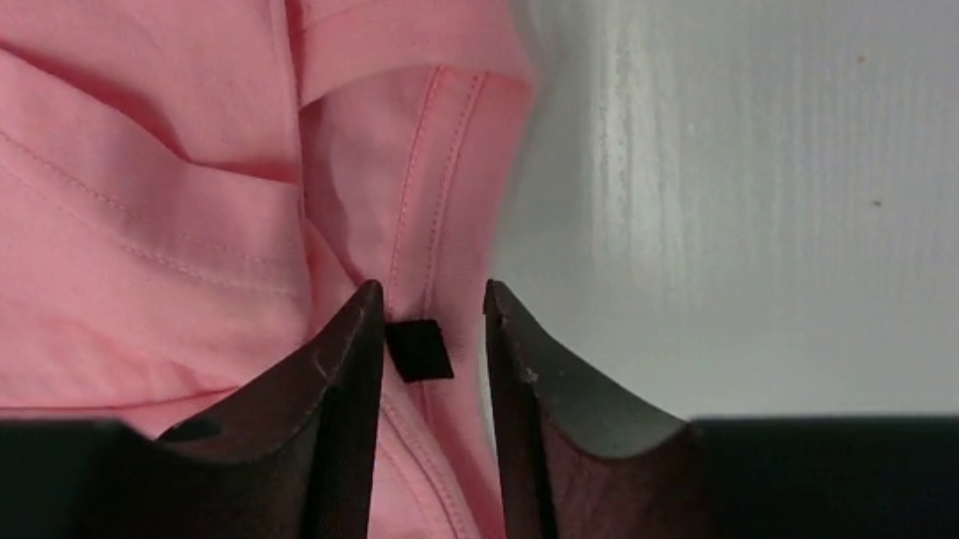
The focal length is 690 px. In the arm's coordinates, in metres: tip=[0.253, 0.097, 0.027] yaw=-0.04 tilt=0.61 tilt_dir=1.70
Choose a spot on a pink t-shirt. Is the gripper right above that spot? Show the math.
Pink t-shirt: pixel (92, 131)
Where the gripper would land: (433, 291)
Offset right in the picture ≈ -0.075 m
Offset up in the picture ≈ 0.035 m
Picture right, in the arm's axes = (cos(yaw), sin(yaw)) = (cos(-0.04), sin(-0.04)) = (0.999, -0.040)
Picture up, in the arm's axes = (-sin(yaw), cos(yaw)) = (0.040, 0.999)
Move = offset right × picture right + offset up × picture up = -0.075 × (0.999, -0.040) + 0.035 × (0.040, 0.999) = (-0.074, 0.038) m
New position = tip + move = (0.253, 0.097) + (-0.074, 0.038) = (0.179, 0.135) m
Distance to move = √((-0.074)² + 0.038²) = 0.083 m
Lined up (within 0.02 m)? 0.083 ≥ 0.02, so no
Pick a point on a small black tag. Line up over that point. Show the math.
Small black tag: pixel (421, 347)
Where the gripper would land: (433, 291)
Offset right in the picture ≈ -0.002 m
Offset up in the picture ≈ -0.013 m
Picture right, in the arm's axes = (cos(yaw), sin(yaw)) = (cos(-0.04), sin(-0.04)) = (0.999, -0.040)
Picture up, in the arm's axes = (-sin(yaw), cos(yaw)) = (0.040, 0.999)
Move = offset right × picture right + offset up × picture up = -0.002 × (0.999, -0.040) + (-0.013) × (0.040, 0.999) = (-0.003, -0.013) m
New position = tip + move = (0.253, 0.097) + (-0.003, -0.013) = (0.250, 0.084) m
Distance to move = √((-0.003)² + (-0.013)²) = 0.013 m
Lined up before moving (within 0.02 m)? 0.013 < 0.02, so yes
